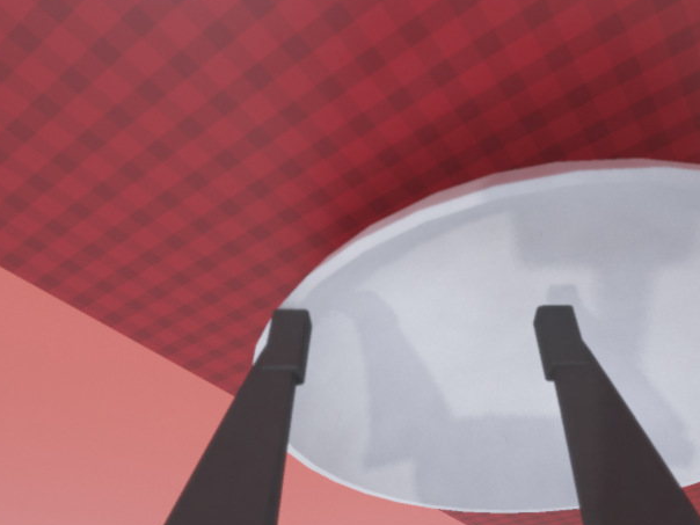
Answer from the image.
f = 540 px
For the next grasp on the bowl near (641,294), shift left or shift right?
right
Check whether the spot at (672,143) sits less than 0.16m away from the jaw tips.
Yes
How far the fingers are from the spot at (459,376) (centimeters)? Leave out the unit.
9.5
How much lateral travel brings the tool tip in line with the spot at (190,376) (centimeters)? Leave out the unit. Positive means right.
-9.2
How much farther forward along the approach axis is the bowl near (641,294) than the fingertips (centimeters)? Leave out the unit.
3.8
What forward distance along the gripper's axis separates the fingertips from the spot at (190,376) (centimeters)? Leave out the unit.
4.4
